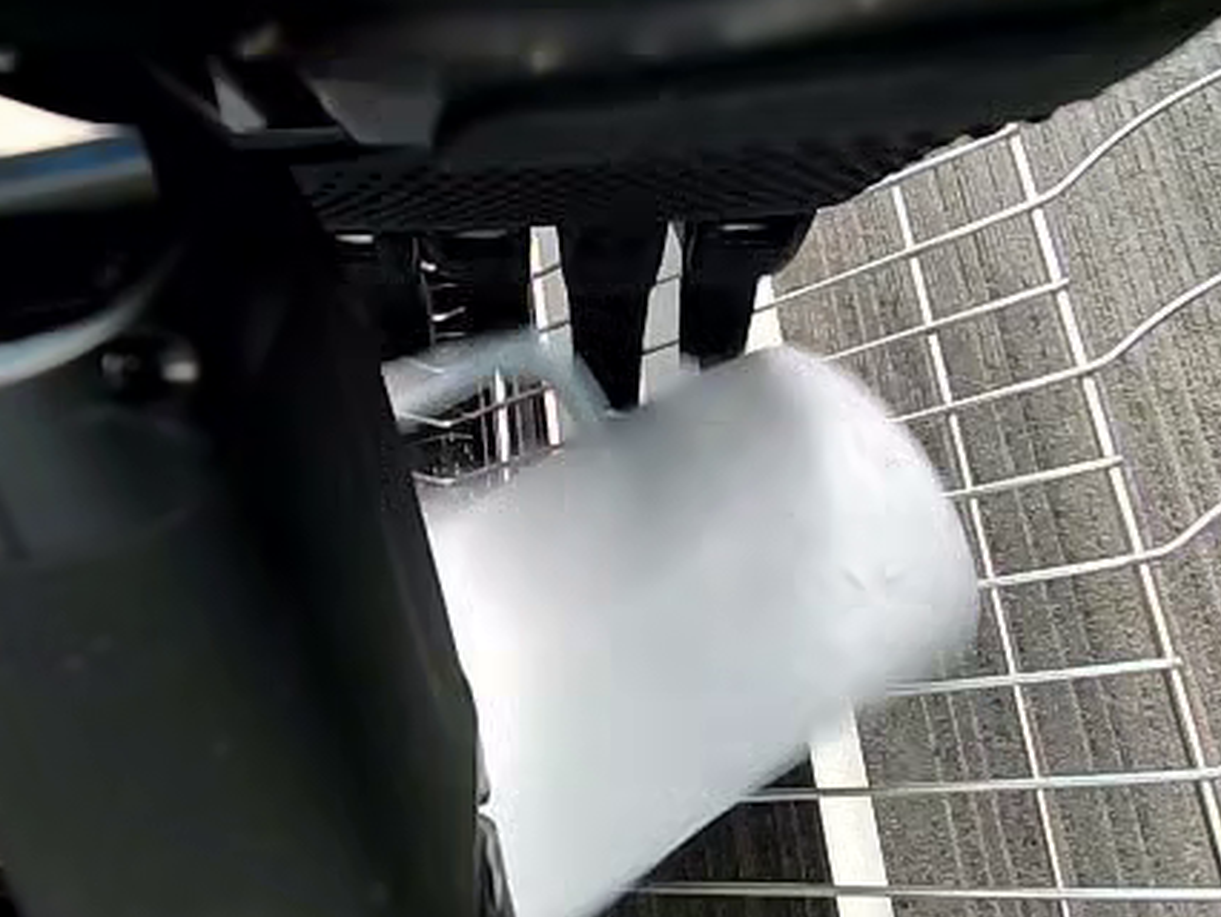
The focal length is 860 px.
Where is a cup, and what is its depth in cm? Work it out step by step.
Position in the image: (706, 614)
Opposite edges: (613, 417), (764, 785)
Apparent span = sqrt((764 - 613)**2 + (785 - 417)**2) = 398 px
Actual span ~ 6.7 cm
Depth = focal length * actual span / apparent span = 860 * 6.7 / 398 = 14.5 cm
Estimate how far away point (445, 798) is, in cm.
7.1
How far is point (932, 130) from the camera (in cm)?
6.3
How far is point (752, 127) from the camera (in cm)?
6.0
